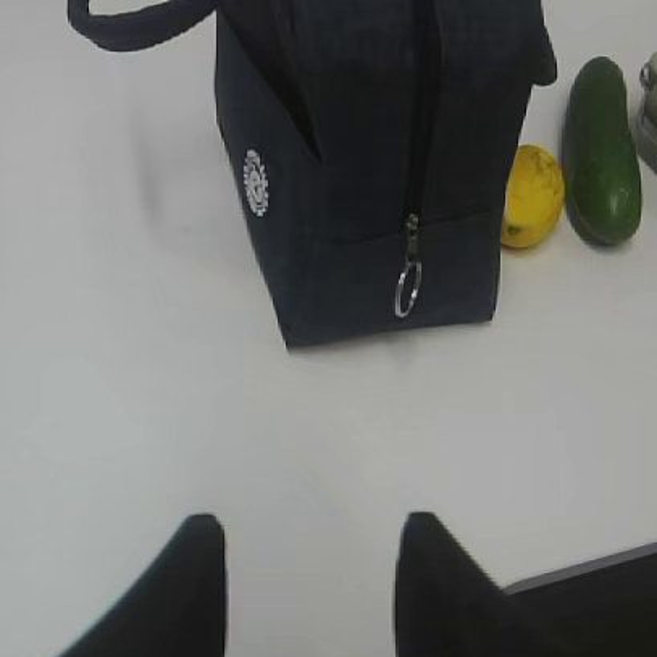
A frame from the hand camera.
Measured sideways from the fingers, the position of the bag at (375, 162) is 1 in right.
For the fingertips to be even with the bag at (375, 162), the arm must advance 9 in.
